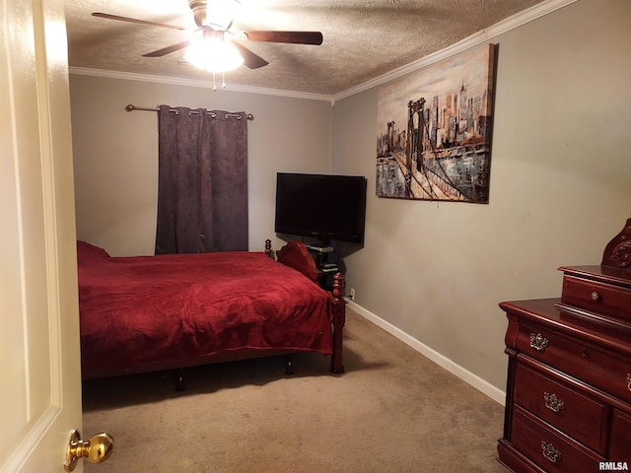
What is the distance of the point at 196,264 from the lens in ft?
12.4

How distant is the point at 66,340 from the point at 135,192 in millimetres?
3876

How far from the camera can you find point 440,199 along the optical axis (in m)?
3.26

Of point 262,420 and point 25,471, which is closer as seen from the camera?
point 25,471

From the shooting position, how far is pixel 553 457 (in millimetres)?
1823

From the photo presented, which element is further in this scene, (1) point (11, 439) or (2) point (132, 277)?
(2) point (132, 277)

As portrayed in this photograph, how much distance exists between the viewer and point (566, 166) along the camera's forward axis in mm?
2314

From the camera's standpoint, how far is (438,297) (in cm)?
337

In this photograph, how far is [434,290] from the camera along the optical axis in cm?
341

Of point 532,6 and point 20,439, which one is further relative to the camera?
point 532,6

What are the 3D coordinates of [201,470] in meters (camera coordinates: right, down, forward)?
(-0.56, 1.16, 2.07)

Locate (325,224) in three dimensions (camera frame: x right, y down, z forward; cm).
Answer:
(11, -13, 454)

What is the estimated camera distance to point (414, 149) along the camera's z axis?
3.53 meters

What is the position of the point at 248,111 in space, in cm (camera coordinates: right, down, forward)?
(-75, -140, 469)

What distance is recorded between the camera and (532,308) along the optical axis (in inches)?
76.0

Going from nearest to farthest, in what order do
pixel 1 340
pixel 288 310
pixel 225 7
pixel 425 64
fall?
1. pixel 1 340
2. pixel 225 7
3. pixel 288 310
4. pixel 425 64

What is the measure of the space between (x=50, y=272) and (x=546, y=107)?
2611 mm

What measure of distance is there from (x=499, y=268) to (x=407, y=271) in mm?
1055

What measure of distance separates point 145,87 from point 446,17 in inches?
119

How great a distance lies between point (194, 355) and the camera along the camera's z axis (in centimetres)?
269

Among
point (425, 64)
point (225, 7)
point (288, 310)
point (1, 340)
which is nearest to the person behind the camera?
point (1, 340)

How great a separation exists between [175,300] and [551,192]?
242 centimetres

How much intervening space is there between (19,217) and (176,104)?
4.15 metres
